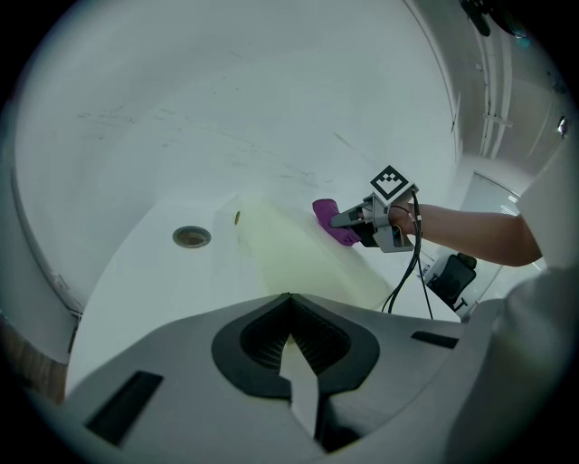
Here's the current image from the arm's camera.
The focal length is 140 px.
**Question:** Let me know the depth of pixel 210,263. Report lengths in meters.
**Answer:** Close to 0.194 meters.

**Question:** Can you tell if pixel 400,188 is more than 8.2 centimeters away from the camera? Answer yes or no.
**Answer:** Yes.

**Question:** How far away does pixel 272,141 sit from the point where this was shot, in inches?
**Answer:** Looks like 11.4 inches.

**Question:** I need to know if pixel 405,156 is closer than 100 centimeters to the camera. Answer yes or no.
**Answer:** Yes.

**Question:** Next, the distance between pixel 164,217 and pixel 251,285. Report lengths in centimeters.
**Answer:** Looks like 23.2 centimeters.

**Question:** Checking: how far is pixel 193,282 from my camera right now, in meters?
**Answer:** 0.154 meters or so.

